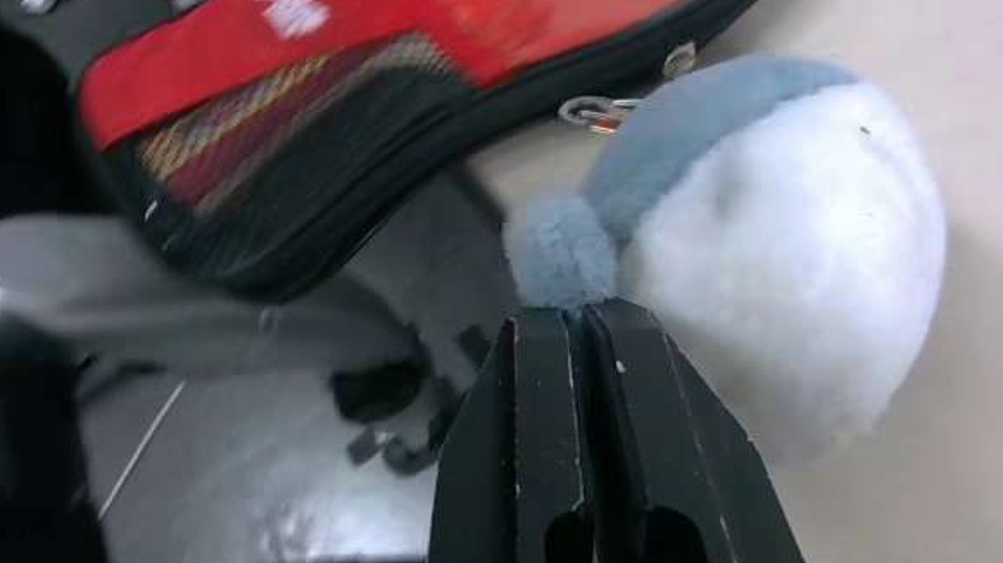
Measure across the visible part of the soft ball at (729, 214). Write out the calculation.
Actual span ≈ 5.9 cm
Edges: (613, 138), (924, 341)
Span in pixels = sqrt((924 - 613)^2 + (341 - 138)^2) = 371 px
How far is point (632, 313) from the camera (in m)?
0.09
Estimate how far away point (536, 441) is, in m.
0.07
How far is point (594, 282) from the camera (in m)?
0.10
